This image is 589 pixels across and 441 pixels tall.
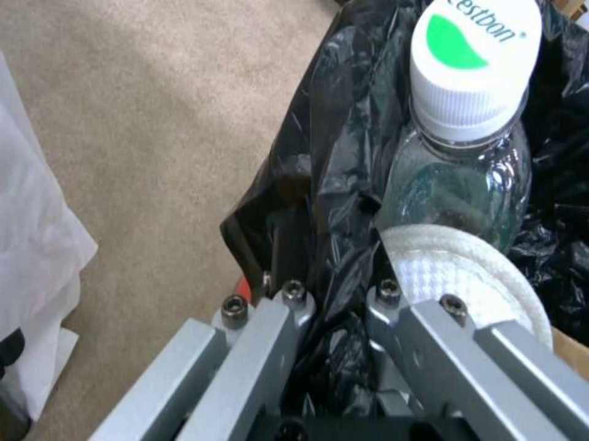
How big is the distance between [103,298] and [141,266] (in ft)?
0.217

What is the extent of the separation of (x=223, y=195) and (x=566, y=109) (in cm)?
56.6

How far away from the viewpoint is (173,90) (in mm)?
700

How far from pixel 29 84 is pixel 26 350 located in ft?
1.465

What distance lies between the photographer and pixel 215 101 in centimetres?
74.8

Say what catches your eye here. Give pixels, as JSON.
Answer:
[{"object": "capped bottle", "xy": [467, 129]}, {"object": "white disc", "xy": [467, 270]}]

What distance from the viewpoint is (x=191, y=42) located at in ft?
2.620

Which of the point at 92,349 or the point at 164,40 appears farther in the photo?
the point at 164,40

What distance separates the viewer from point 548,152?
0.558 ft

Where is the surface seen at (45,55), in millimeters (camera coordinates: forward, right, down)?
(586, -489, -241)

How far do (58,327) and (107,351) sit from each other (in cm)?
13.0

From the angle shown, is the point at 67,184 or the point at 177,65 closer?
the point at 67,184

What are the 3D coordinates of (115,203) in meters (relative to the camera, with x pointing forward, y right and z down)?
(0.530, -0.318, -0.021)

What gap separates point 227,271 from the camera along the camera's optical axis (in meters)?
0.573

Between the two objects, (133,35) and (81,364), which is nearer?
(81,364)

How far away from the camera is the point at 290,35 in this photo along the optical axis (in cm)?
104.6

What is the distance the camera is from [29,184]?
17.7 cm

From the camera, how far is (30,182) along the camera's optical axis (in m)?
0.178
